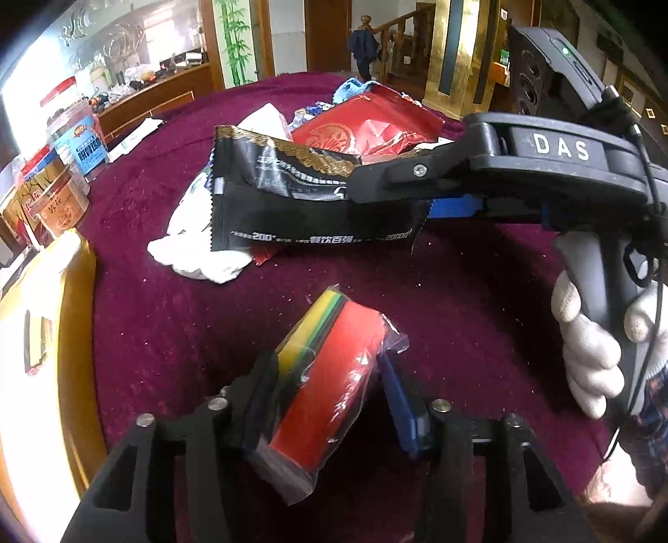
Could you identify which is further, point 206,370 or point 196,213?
point 196,213

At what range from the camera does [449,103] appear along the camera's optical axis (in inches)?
58.48

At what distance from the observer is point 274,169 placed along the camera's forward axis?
0.412 feet

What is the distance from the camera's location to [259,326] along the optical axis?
0.144 metres

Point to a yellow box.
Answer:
(46, 334)

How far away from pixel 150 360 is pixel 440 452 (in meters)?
0.163

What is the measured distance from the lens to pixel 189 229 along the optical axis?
0.153 meters

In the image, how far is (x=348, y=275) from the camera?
0.163 m

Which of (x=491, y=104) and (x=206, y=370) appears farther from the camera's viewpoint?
(x=491, y=104)

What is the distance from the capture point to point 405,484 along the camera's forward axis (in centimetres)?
9.5

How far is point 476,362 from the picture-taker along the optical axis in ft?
0.423

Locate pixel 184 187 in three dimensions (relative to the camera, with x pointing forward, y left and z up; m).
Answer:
(0.231, 0.158, 0.109)

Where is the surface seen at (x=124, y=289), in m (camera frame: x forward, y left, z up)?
(0.159, 0.167, -0.001)

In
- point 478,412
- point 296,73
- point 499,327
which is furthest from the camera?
point 296,73

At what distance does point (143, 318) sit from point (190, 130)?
0.374 meters

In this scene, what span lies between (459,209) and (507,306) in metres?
0.076

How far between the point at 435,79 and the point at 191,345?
233.6 centimetres

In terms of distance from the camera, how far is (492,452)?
0.183 feet
